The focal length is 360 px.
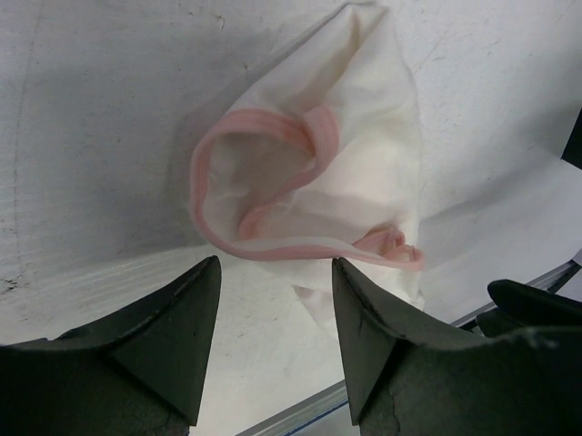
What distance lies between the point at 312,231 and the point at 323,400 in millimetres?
329

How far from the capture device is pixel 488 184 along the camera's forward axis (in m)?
0.259

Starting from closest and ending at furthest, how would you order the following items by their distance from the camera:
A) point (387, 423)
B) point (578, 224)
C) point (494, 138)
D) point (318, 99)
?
point (387, 423) < point (318, 99) < point (494, 138) < point (578, 224)

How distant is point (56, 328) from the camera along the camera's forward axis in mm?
149

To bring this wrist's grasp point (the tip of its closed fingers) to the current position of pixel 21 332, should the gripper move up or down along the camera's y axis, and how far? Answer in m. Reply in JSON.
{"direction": "down", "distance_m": 0.027}

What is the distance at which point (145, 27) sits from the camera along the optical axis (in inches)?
3.69

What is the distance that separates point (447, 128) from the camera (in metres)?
0.189

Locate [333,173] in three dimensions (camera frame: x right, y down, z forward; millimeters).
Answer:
(19, -22, 158)

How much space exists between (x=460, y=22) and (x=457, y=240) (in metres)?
0.197

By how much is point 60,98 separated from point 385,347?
0.102 meters

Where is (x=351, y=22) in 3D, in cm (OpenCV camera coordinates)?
(2.1, -6.7, 11.9)

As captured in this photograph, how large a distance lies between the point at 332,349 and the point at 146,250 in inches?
9.03

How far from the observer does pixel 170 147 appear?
12.0 centimetres

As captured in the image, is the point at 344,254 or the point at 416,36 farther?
the point at 344,254

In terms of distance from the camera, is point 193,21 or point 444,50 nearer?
point 193,21

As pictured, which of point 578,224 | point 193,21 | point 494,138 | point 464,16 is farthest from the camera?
point 578,224

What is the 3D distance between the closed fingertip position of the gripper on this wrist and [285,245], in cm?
1.1

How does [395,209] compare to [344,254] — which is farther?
[395,209]

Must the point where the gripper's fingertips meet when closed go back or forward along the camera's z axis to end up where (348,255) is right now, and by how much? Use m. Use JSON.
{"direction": "forward", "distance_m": 0.022}

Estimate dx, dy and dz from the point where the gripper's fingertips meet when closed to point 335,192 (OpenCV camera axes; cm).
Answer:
(2.6, -3.1, 1.7)

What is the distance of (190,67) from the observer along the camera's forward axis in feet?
0.348

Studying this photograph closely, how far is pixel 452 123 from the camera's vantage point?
0.618ft

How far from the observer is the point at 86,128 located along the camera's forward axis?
0.103m

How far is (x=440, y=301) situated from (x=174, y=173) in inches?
13.83

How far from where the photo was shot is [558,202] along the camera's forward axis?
36.5 centimetres

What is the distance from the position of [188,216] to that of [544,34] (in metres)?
0.193

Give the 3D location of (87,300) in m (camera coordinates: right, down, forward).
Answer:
(-0.083, 0.032, 0.147)
